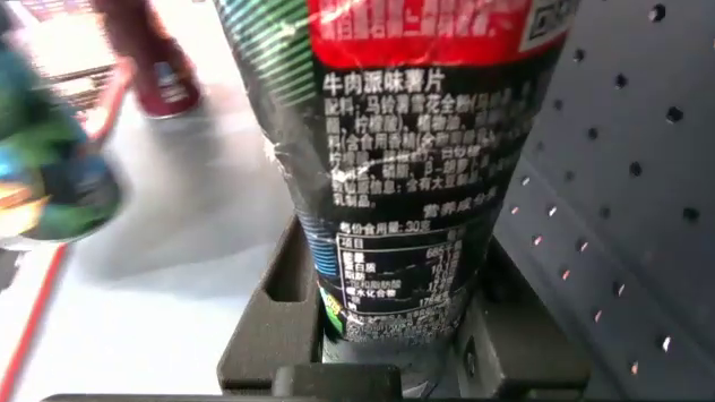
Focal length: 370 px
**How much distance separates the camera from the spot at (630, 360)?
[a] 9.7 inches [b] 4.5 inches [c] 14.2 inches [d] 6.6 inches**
d

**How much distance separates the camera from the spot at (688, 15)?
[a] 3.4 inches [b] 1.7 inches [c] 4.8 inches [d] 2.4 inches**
c

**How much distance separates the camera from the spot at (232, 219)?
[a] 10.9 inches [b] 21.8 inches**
a

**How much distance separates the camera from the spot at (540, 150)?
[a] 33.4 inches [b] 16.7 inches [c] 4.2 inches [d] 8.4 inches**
d

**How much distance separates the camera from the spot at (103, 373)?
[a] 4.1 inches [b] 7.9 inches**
b

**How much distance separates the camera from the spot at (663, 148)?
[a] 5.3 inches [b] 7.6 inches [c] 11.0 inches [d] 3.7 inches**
a

